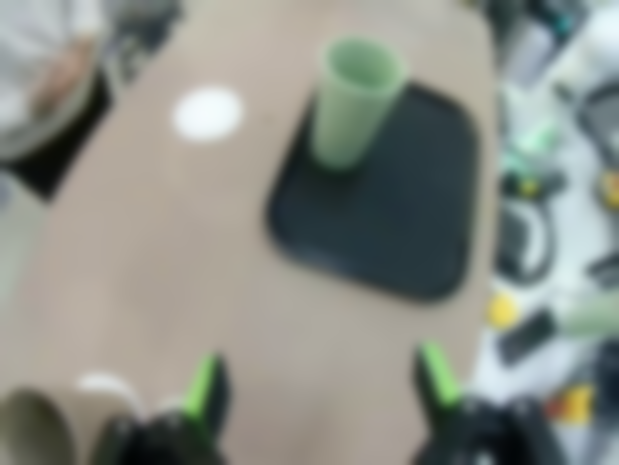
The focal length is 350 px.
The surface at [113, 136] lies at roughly 43.2 centimetres from the camera.
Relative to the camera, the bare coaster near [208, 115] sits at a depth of 45.9 centimetres.
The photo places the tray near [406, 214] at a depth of 43.9 centimetres.
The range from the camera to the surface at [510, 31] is 163.7 centimetres.
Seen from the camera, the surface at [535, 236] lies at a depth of 62.6 centimetres.
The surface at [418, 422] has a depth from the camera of 35.1 centimetres.
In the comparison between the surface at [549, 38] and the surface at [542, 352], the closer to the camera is the surface at [542, 352].
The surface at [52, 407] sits 22.9 centimetres from the camera.
